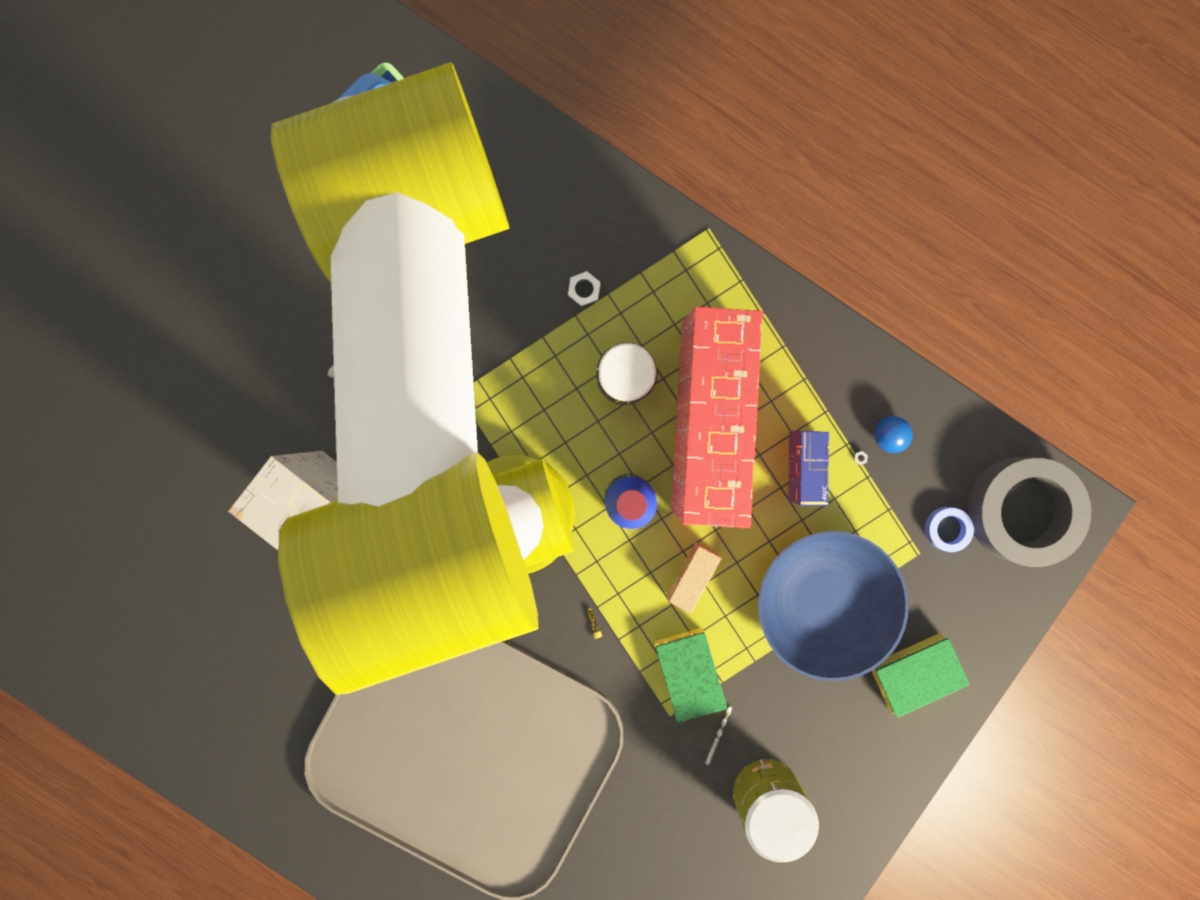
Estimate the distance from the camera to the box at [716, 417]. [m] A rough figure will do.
1.1 m
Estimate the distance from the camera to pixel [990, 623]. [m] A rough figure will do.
1.2 m
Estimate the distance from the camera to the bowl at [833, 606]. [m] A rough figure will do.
1.2 m
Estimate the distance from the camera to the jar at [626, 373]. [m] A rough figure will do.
1.1 m
